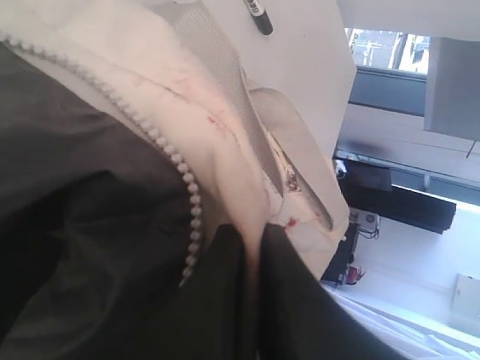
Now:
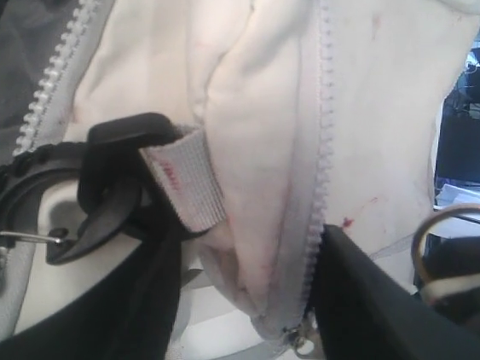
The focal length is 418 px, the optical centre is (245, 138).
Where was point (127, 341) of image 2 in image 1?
on the gripper
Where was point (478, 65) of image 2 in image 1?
[347, 172]
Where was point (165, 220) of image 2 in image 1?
moved
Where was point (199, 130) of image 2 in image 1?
moved
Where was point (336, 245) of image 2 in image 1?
on the gripper
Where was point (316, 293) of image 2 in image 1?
on the gripper
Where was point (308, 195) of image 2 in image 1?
moved
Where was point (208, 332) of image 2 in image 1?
out of view
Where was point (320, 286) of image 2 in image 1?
on the gripper
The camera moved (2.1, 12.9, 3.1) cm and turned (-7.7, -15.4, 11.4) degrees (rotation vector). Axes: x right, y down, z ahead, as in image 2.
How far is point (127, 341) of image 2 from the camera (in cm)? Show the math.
In image 1: it moves with the camera, so can't triangulate
Depth by eye ≈ 7.1 cm
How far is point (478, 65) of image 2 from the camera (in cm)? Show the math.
In image 1: (347, 172)
Lens distortion: small
With the camera's turn undone = (347, 172) rotated by (7.7, 15.4, -11.4) degrees = (477, 81)
Parallax in y = 81 − 65 = 16 px
Pixels from centre = 81 − 138 = -57 px
Depth = (focal length × move down − pixels from centre × move ahead) / parallax = (418 × 12.9 − (-57) × 3.1) / 16 = (5392.2 − (-176.7)) / 16 = 5568.9 / 16 = 348.1 cm
